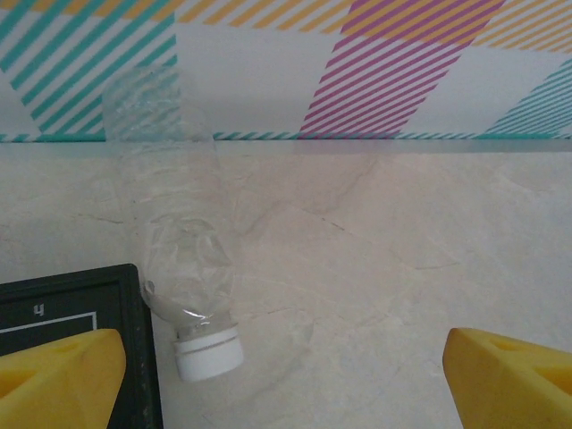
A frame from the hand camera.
> How about the white cap, does it exceed 2 in across?
Nope.
> How long is the white cap, as best you can tell? Give it in inches. No need to be exact. Just the number.
1
> Looking at this photo, what's the depth of the white cap? Give it in inches. No need to be exact. Just the number.
6
